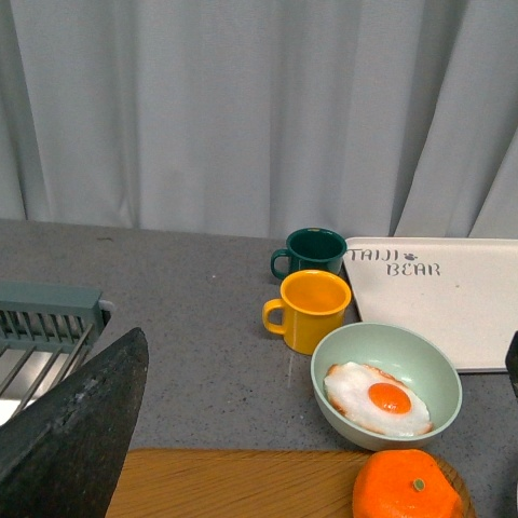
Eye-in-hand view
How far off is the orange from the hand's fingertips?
The orange is 0.237 m away.

